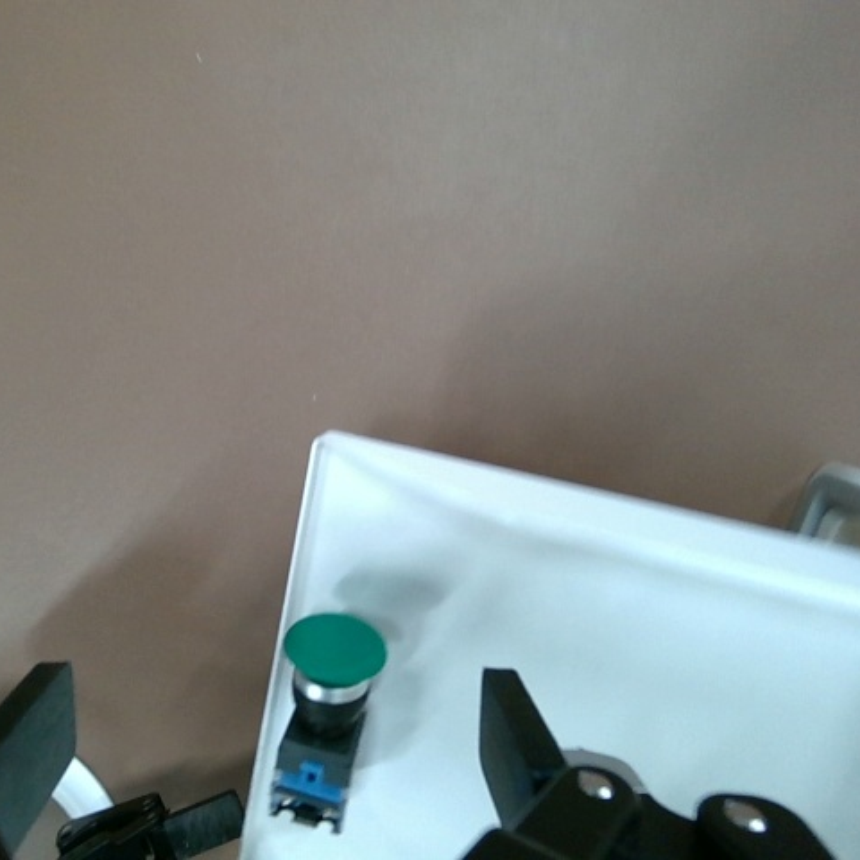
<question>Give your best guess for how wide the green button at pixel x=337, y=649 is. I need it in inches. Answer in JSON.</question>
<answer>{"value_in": 1.5}</answer>
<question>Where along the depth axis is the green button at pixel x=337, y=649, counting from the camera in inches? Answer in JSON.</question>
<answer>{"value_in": 10.3}</answer>
